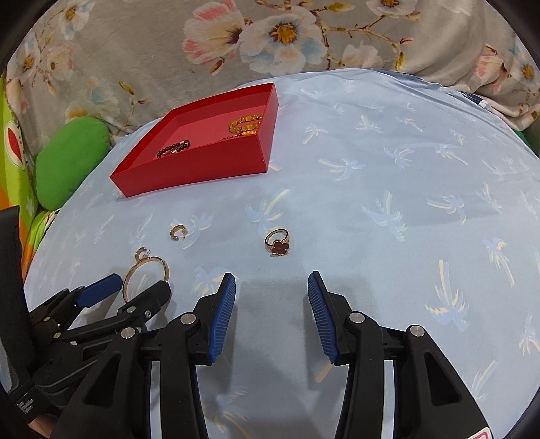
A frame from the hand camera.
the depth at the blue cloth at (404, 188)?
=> Approximately 174 millimetres.
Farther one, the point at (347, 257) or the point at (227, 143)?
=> Looks like the point at (227, 143).
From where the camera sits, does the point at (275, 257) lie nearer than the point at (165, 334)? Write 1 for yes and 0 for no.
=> 0
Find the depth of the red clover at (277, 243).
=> 167 millimetres from the camera.
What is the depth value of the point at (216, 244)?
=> 180 millimetres from the camera.
